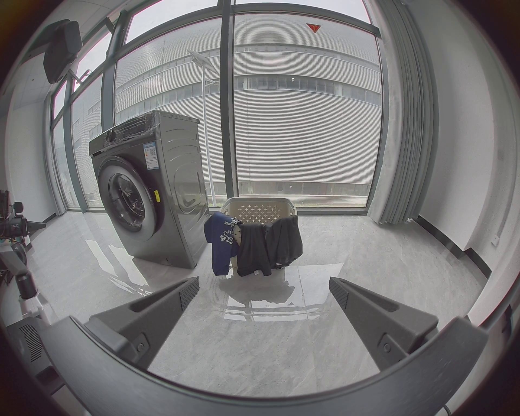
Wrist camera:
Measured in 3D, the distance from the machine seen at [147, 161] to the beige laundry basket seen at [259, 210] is 649mm.
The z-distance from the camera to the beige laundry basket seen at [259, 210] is 875mm.
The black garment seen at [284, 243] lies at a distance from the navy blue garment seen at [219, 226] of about 301mm.
